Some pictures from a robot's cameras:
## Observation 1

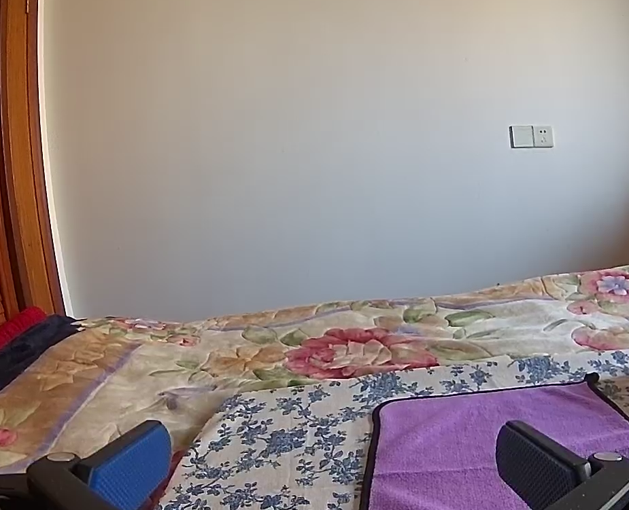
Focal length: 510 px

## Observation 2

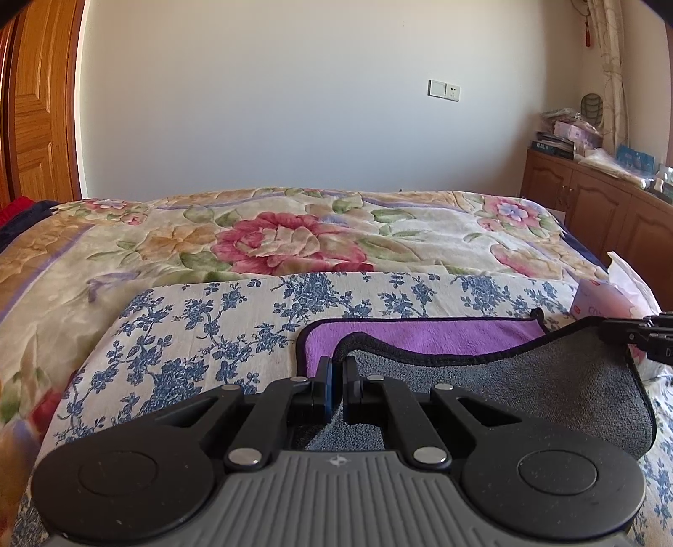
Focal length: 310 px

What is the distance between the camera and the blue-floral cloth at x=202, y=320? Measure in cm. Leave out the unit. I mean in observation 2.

29.5

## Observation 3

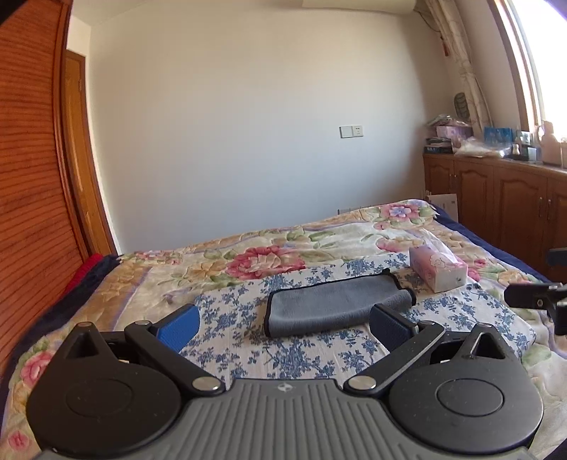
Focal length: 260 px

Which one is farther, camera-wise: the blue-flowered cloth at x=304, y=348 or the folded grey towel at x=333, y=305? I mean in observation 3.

folded grey towel

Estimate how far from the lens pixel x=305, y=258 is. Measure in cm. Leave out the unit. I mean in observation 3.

84.3

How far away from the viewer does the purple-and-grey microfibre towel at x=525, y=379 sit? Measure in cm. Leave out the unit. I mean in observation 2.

18.7

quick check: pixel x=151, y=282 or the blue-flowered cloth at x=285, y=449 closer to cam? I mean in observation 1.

blue-flowered cloth at x=285, y=449

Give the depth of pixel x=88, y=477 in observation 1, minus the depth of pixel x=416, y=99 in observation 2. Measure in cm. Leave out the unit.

-115.6

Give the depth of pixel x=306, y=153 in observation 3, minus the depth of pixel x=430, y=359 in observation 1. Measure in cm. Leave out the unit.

91.4

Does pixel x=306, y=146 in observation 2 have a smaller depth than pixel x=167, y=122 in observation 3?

yes

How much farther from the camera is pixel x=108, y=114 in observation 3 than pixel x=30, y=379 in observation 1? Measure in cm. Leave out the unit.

73.1

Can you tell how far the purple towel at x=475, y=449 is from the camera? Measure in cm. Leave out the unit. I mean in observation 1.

44.7

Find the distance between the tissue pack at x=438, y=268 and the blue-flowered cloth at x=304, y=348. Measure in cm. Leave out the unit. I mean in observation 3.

31.9

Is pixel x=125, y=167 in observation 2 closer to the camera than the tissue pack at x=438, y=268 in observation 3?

no

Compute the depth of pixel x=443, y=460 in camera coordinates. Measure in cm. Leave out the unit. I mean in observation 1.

43.5

